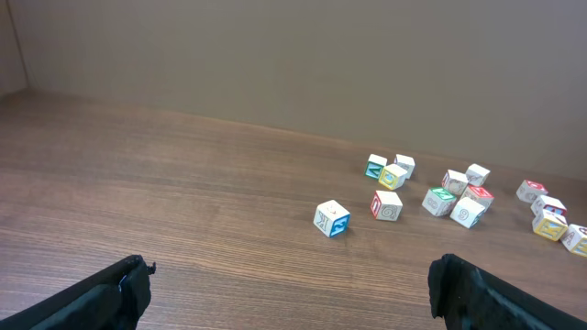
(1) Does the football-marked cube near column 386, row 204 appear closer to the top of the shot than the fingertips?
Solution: Yes.
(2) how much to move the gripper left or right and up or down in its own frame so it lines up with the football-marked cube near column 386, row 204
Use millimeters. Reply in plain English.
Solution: The alignment correction needed for the football-marked cube near column 386, row 204 in the gripper's frame is 124 millimeters right and 151 millimeters down.
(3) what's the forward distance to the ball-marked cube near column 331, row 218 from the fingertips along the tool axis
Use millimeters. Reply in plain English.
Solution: The ball-marked cube near column 331, row 218 lies ahead of the gripper tips, along the gripper axis, by 221 millimeters.
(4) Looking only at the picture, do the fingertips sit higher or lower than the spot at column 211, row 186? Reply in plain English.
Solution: In the picture, the fingertips appear lower than the spot at column 211, row 186.
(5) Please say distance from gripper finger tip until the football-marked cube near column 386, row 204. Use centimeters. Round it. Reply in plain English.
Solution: The separation between the fingertips and the football-marked cube near column 386, row 204 measures 33 centimeters.
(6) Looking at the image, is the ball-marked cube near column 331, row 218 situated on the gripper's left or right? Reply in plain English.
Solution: To grasp the ball-marked cube near column 331, row 218, the jaws have to slide right.
